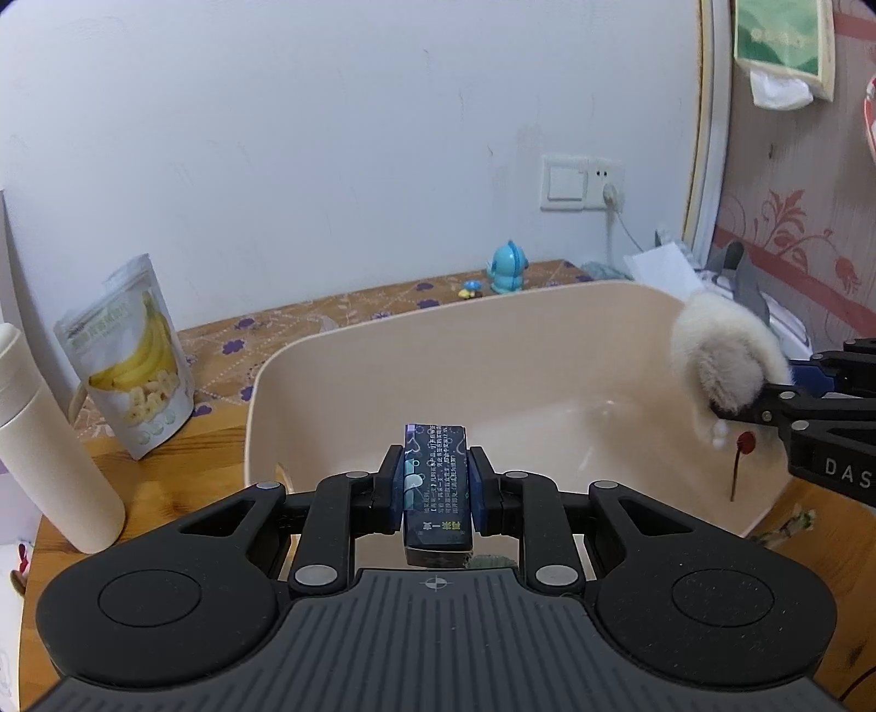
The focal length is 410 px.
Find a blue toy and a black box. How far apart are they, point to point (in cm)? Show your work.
Blue toy: pixel (509, 263), depth ≈ 50.5 cm
Black box: pixel (436, 525), depth ≈ 10.7 cm
Difference across the image ≈ 19.2 cm
Depth difference = 50.5 − 10.7 = 39.8 cm
Straight-line distance = √(difference across the image² + depth difference²) = √(19.2² + 39.8²) = 44.2 cm
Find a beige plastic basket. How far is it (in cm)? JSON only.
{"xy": [558, 379], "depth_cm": 32.1}
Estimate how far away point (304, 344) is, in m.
0.23
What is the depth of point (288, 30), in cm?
33.6
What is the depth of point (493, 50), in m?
0.43
